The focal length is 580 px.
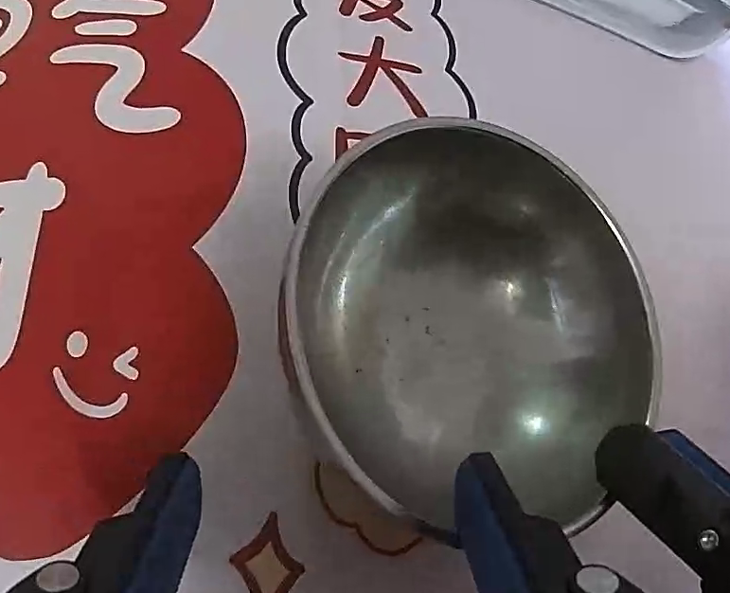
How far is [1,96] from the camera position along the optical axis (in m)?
0.178

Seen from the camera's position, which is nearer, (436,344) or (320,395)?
(320,395)

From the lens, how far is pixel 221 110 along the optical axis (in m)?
0.206

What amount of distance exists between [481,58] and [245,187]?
0.483 feet

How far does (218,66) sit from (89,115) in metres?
0.055

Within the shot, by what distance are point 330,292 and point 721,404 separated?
0.690ft

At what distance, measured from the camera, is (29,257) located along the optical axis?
0.529ft

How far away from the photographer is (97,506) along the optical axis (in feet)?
0.466

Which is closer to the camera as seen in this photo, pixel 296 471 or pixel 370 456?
pixel 370 456

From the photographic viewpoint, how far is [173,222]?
183 millimetres

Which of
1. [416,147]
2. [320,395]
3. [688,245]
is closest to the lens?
[320,395]

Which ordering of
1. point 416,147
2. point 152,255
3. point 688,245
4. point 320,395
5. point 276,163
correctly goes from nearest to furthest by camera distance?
1. point 320,395
2. point 416,147
3. point 152,255
4. point 276,163
5. point 688,245

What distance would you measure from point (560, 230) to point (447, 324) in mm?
45

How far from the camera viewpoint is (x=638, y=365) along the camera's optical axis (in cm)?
15.5

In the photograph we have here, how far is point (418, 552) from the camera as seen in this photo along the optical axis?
168 mm

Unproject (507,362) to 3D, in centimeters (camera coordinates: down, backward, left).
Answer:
(1.8, -16.2, -4.1)

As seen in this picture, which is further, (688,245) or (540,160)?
(688,245)

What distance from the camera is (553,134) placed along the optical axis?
264 millimetres

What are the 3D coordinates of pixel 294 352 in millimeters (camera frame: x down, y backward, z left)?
(11, -118, 14)

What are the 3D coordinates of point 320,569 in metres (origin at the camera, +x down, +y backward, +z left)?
(0.079, -0.156, 0.012)

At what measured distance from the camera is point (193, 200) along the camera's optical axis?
0.188 metres

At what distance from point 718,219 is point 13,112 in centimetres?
35.4

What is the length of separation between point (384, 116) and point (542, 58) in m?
0.119
